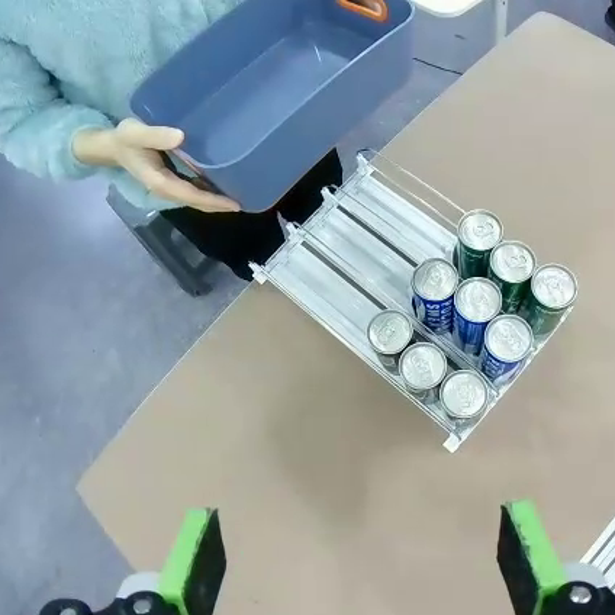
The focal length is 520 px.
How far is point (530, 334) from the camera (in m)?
0.529
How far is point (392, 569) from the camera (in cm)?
62.3
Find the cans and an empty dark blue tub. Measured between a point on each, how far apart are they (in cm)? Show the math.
Cans: pixel (470, 328), depth: about 56.5 cm
Empty dark blue tub: pixel (277, 89), depth: about 55.3 cm
Gap in the image plane: about 35.6 cm
Depth gap = 56.5 - 55.3 = 1.2 cm
Straight-line distance = sqrt(gap in the image plane^2 + depth gap^2) = sqrt(35.6^2 + 1.2^2) = 35.6 cm
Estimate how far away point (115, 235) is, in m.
1.904
